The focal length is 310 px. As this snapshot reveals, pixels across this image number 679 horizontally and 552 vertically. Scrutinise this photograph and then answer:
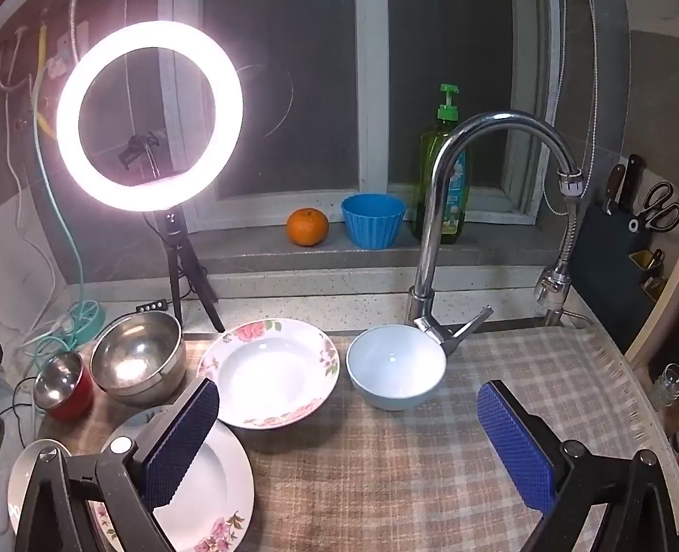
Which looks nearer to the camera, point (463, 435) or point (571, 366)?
point (463, 435)

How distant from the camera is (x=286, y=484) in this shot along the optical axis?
0.26 m

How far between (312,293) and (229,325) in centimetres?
16.2

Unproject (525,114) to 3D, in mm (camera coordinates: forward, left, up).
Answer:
(241, -188, 169)

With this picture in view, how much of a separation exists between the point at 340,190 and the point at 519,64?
0.50 meters

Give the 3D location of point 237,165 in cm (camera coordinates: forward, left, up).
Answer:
(57.3, 20.6, 22.6)

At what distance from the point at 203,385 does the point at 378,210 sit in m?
0.51

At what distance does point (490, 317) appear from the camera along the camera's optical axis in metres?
0.50

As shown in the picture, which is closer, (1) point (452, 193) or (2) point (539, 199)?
(1) point (452, 193)

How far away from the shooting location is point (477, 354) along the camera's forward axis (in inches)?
15.62

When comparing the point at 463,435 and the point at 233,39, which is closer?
the point at 463,435

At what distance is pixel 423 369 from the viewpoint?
13.32 inches

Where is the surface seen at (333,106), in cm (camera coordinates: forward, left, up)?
(52.0, 1.3, 32.0)

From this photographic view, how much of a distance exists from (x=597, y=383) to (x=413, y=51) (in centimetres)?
64.8

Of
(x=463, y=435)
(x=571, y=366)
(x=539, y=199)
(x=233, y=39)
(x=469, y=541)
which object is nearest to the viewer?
(x=469, y=541)

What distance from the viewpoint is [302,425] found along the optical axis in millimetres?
318

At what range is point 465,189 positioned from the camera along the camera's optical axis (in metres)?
0.48

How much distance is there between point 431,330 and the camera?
38.6 centimetres

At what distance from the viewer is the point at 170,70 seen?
425mm

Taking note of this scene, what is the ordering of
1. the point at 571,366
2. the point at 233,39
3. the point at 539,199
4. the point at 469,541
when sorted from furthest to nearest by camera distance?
the point at 539,199 > the point at 233,39 > the point at 571,366 > the point at 469,541

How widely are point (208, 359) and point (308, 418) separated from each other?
0.498ft

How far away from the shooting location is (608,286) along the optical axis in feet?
1.39

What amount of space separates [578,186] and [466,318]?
0.31 metres
